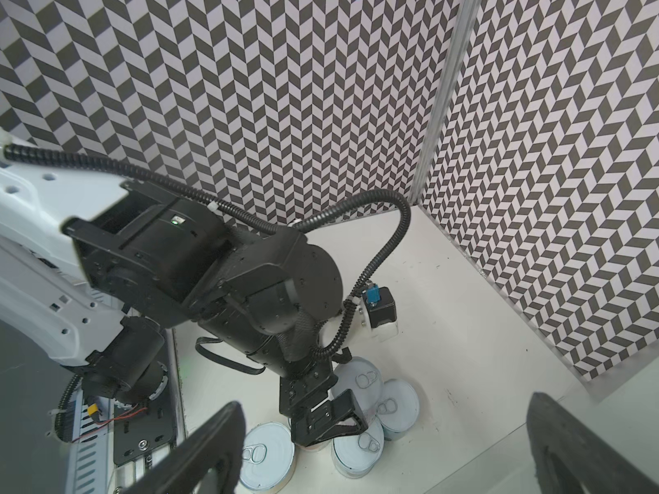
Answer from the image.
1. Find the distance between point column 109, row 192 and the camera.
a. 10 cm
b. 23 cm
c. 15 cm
b.
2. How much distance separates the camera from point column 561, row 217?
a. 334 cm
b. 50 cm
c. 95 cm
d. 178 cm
b.
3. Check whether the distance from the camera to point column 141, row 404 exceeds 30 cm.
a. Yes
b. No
a.
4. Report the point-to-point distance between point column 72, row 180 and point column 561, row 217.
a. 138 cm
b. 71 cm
b.
